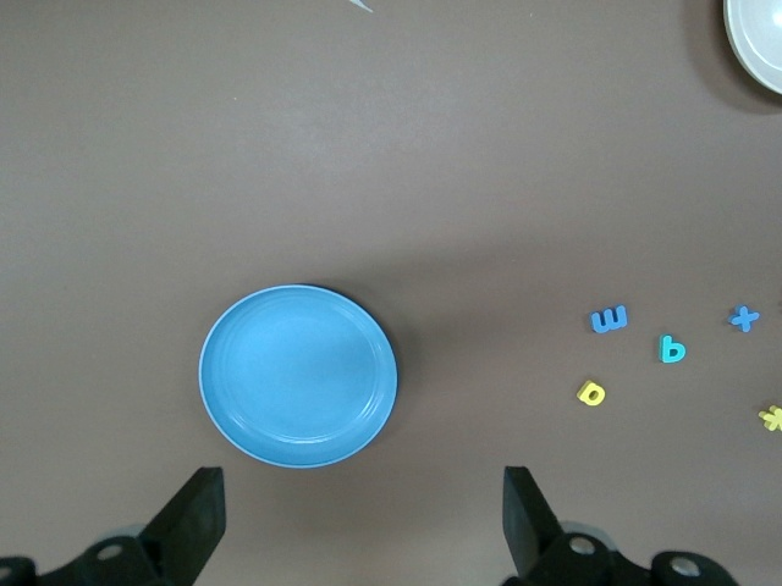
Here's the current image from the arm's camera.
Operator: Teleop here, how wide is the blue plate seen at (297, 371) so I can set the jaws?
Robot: 0.197m wide.
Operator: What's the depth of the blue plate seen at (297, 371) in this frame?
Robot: About 0.494m from the camera.
